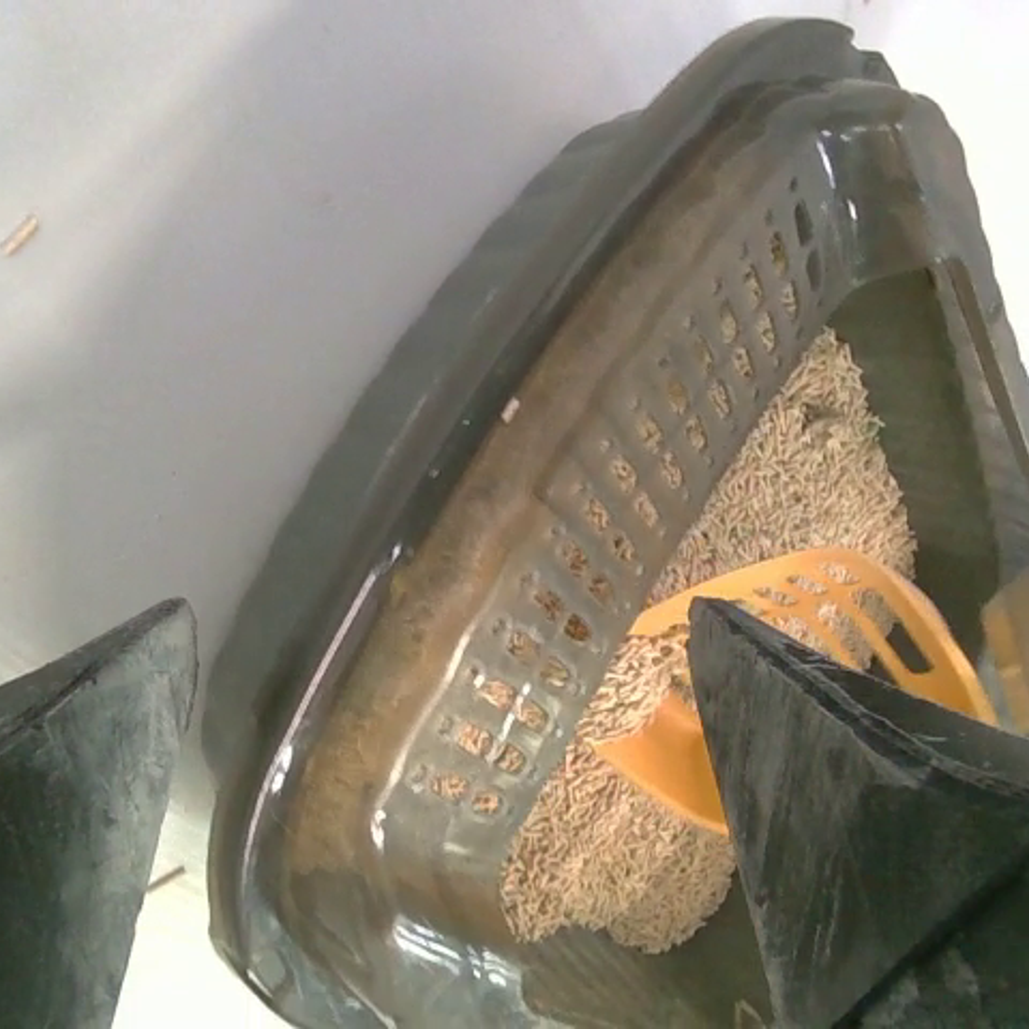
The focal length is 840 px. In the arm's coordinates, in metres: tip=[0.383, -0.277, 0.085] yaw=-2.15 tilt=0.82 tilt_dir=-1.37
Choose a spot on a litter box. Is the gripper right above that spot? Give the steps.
Litter box: pixel (629, 316)
Where the gripper would land: (439, 620)
Gap right in the picture ≈ 0.044 m
Gap up in the picture ≈ 0.050 m
Picture right, in the arm's axes = (cos(yaw), sin(yaw)) = (cos(-2.15), sin(-2.15)) = (-0.547, -0.837)
Picture up, in the arm's axes = (-sin(yaw), cos(yaw)) = (0.837, -0.547)
Move = gap right × picture right + gap up × picture up = 0.044 × (-0.547, -0.837) + 0.050 × (0.837, -0.547) = (0.018, -0.064) m
Goal = tip + move = (0.383, -0.277) + (0.018, -0.064) = (0.401, -0.341) m
Distance to move = √(0.018² + (-0.064)²) = 0.066 m
Lined up (within 0.02 m)? 0.066 ≥ 0.02, so no
